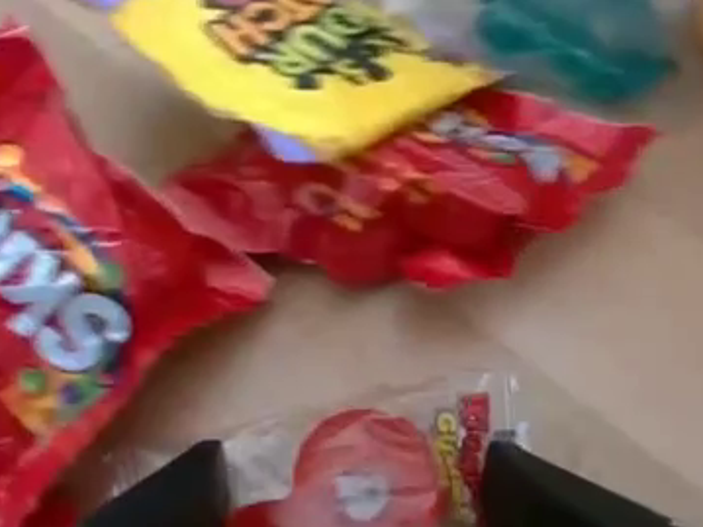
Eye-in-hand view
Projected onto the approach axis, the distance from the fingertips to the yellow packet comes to 15 mm.
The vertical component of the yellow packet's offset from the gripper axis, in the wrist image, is 63 mm up.
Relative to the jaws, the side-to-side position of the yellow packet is 9 mm left.
